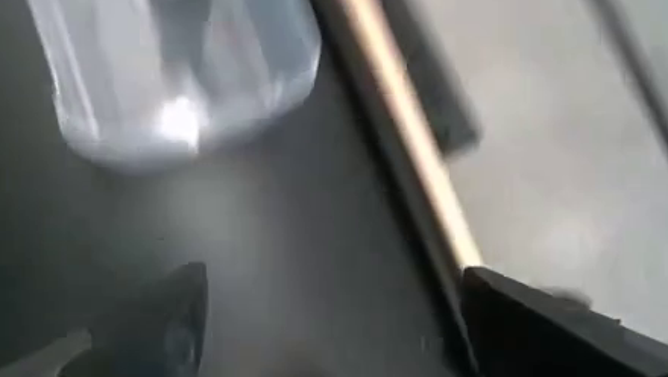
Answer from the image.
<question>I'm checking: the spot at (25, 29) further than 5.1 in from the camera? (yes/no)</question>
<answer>Yes</answer>
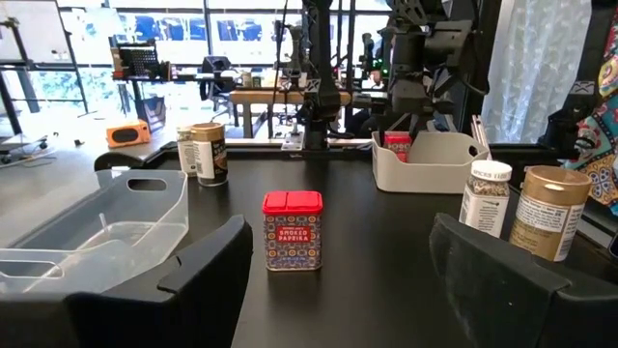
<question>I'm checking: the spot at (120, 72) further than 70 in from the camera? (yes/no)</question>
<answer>Yes</answer>
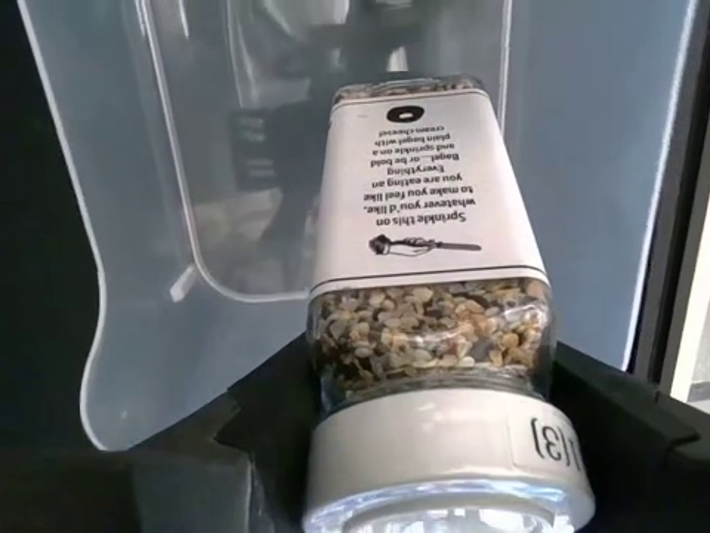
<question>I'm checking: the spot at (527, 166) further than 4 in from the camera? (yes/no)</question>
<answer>Yes</answer>
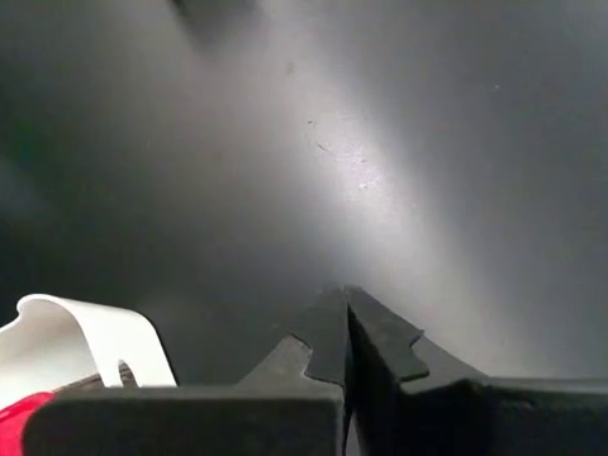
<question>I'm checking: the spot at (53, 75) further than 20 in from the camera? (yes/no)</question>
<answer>No</answer>
